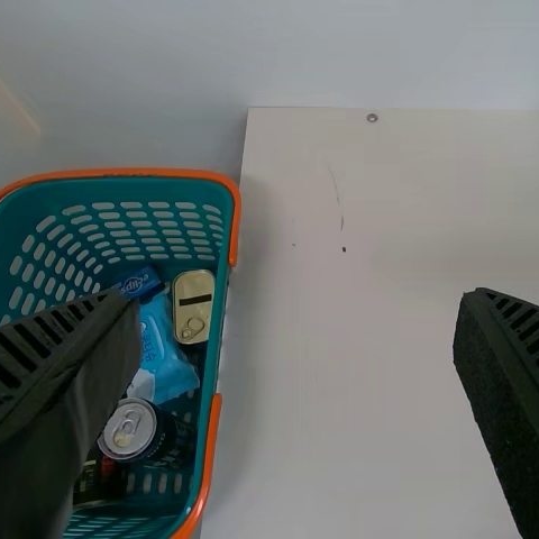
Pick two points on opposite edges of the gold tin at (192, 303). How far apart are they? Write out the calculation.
Actual size ≈ 9.7 cm
Edges: (192, 271), (192, 344)
Size in pixels = 344 - 271 = 73 px
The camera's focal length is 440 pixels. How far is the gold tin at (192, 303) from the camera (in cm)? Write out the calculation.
Distance from the camera = focal length * actual size / size in pixels = 440 * 9.7 / 73 = 58.5 cm
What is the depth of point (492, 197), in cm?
53.7
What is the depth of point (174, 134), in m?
0.642
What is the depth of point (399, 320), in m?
0.464
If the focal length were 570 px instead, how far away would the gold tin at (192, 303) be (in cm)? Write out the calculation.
Distance from the camera = focal length * actual size / size in pixels = 570 * 9.7 / 73 = 75.7 cm
